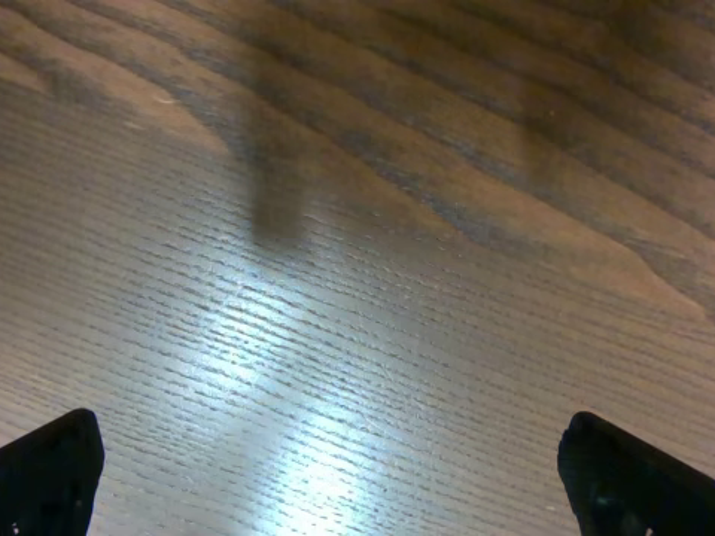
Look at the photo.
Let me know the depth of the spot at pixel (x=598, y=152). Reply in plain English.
In this image, the depth of the spot at pixel (x=598, y=152) is roughly 14.9 centimeters.

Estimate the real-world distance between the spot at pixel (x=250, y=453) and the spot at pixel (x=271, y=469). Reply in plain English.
Taking depth into account, the spot at pixel (x=250, y=453) and the spot at pixel (x=271, y=469) are 1.0 centimeters apart.

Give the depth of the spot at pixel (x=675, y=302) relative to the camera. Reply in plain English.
From where the picture was taken, the spot at pixel (x=675, y=302) is about 16.2 centimeters away.

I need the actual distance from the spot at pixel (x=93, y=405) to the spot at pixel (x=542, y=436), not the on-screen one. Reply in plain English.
distance from the spot at pixel (x=93, y=405) to the spot at pixel (x=542, y=436) is roughly 16.3 centimeters

